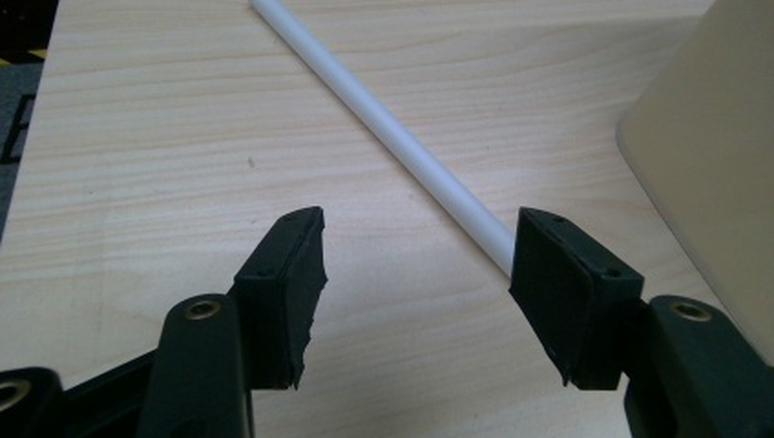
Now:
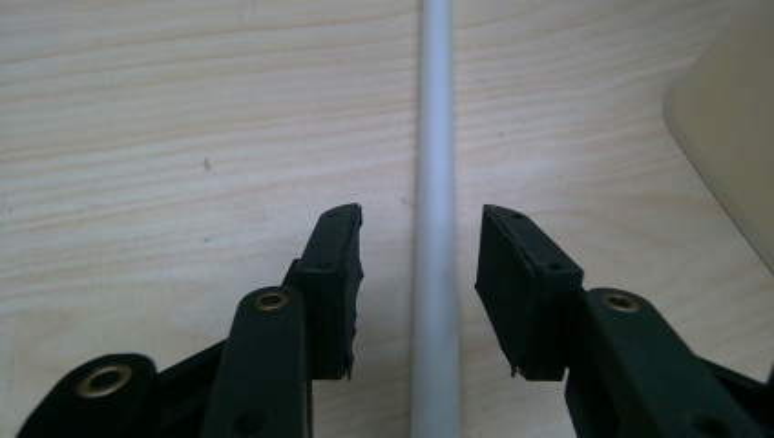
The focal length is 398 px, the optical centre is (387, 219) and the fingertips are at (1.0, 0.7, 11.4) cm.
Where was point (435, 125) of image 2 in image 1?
[436, 138]
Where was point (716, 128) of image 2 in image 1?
[652, 150]
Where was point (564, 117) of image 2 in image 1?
[538, 136]
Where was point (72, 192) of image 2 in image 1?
[140, 180]
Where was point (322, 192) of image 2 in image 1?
[345, 187]
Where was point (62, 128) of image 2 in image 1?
[130, 128]
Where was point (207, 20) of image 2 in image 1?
[246, 45]
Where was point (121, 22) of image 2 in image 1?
[174, 43]
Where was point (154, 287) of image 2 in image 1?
[211, 256]
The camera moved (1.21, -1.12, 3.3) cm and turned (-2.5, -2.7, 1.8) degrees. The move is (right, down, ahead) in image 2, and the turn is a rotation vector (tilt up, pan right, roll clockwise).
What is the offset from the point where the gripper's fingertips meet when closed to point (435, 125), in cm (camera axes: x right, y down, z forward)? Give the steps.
Same point in image 1: (436, 138)
Lens distortion: small
Without the rotation = (436, 138) rotated by (2.5, 2.7, -1.8) degrees = (453, 117)
Parallax in x = 453 - 435 = 18 px
Pixels from centre = 453 - 387 = 66 px
Depth = (focal length * move right - pixels from centre * move ahead) / parallax = (398 * 1.21 - 66 * 3.3) / 18 = (481.58 - 217.8) / 18 = 263.78 / 18 = 14.7 cm
Right of the camera = (x - centre x) * depth / focal length = (435 - 387) * 14.7 / 398 = 1.8 cm
Down from the camera = (y - centre y) * depth / focal length = (125 - 219) * 14.7 / 398 = -3.5 cm
Offset = (right, down, depth) - fingertips = (1.8, -3.5, 14.7) - (1.0, 0.7, 11.4) = (0.8, -4.2, 3.3) cm
Is that point where the fingertips would close? no
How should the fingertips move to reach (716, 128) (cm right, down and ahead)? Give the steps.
Same point in image 1: (652, 150)
Lens distortion: small
Without the rotation = (652, 150) rotated by (2.5, 2.7, -1.8) degrees = (680, 120)
Parallax in x = 680 - 716 = -36 px
Pixels from centre = 680 - 387 = 293 px
Depth = (focal length * move right - pixels from centre * move ahead) / parallax = (398 * 1.21 - 293 * 3.3) / (-36) = (481.58 - 966.9) / (-36) = -485.32 / (-36) = 13.5 cm
Right of the camera = (x - centre x) * depth / focal length = (716 - 387) * 13.5 / 398 = 11.2 cm
Down from the camera = (y - centre y) * depth / focal length = (128 - 219) * 13.5 / 398 = -3.1 cm
Offset = (right, down, depth) - fingertips = (11.2, -3.1, 13.5) - (1.0, 0.7, 11.4) = (10.2, -3.8, 2.1) cm
Is that point where the fingertips would close? no
